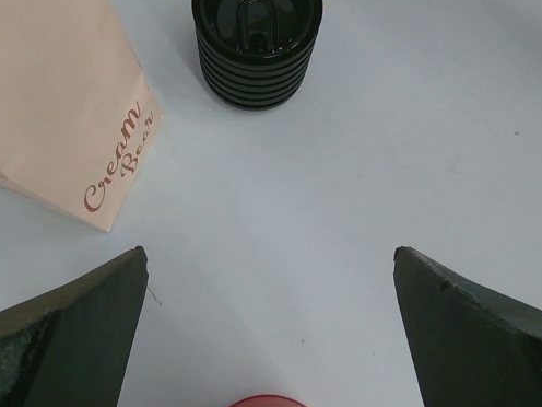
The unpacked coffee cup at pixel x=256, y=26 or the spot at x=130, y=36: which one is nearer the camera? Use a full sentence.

In this photo, of the unpacked coffee cup at pixel x=256, y=26 and the spot at x=130, y=36, the one closer to the camera is the unpacked coffee cup at pixel x=256, y=26.

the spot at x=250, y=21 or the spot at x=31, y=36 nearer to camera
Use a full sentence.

Between the spot at x=31, y=36 and the spot at x=250, y=21, the nearer to the camera turns out to be the spot at x=31, y=36.

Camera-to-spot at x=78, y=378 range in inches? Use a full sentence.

Along the camera's viewing axis, the spot at x=78, y=378 is 3.8 inches out.

